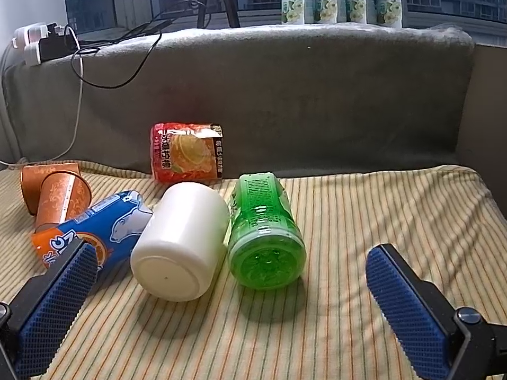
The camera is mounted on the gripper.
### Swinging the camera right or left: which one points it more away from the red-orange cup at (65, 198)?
Right.

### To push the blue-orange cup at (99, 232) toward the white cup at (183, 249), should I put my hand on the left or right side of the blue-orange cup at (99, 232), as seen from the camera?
Left.

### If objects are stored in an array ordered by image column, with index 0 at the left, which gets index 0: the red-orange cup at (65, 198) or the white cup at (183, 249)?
The red-orange cup.

